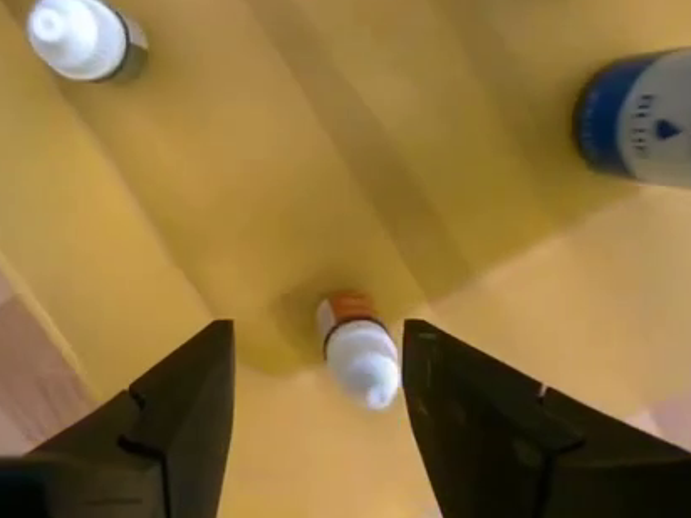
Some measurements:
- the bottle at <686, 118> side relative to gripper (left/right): right
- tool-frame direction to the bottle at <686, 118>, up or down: up
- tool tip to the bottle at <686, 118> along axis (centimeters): 2
